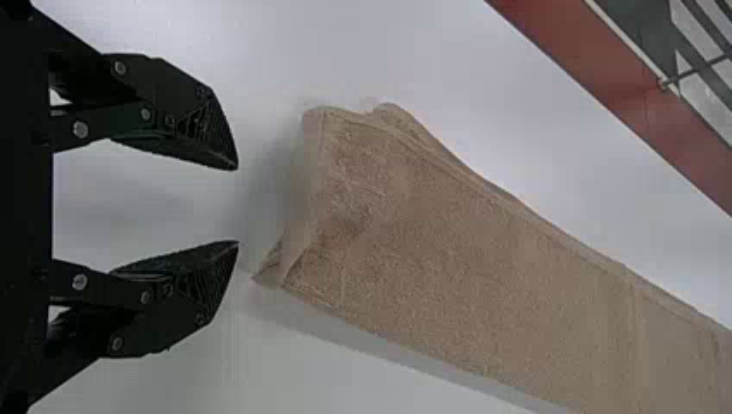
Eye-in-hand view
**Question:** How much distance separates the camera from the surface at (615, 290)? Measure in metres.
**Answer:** 0.407 metres

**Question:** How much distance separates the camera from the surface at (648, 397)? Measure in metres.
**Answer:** 0.393 metres

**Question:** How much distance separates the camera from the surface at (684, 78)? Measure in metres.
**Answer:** 3.208 metres

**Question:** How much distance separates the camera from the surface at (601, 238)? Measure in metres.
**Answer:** 0.441 metres

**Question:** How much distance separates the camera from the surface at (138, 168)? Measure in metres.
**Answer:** 0.219 metres

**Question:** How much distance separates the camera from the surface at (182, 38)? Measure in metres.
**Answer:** 0.251 metres

